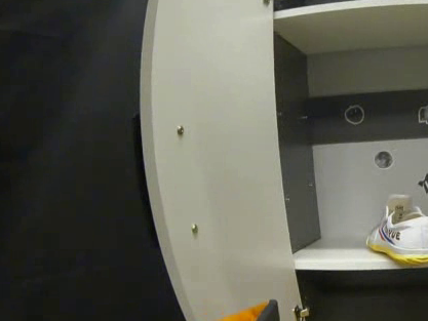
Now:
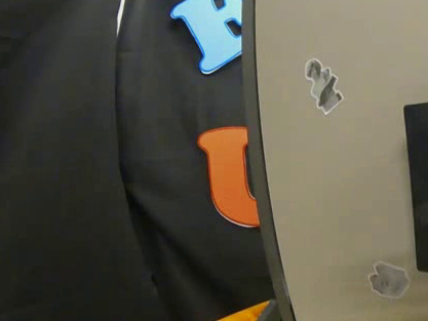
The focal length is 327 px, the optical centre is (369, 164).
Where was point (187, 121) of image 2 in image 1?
hidden
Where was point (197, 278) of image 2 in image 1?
hidden
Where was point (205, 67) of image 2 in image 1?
hidden
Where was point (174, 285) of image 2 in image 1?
hidden
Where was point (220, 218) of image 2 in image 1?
hidden
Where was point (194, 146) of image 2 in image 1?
hidden
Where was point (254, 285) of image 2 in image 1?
hidden
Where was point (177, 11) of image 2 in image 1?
hidden
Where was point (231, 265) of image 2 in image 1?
hidden
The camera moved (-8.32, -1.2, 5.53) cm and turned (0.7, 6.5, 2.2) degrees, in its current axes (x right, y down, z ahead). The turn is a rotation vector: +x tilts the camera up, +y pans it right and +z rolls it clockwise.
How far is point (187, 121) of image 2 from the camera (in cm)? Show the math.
Same point in image 1: hidden, so can't triangulate
Depth by eye ≈ 80.1 cm
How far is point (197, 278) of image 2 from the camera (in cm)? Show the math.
Same point in image 1: hidden, so can't triangulate
Depth by eye ≈ 83.0 cm
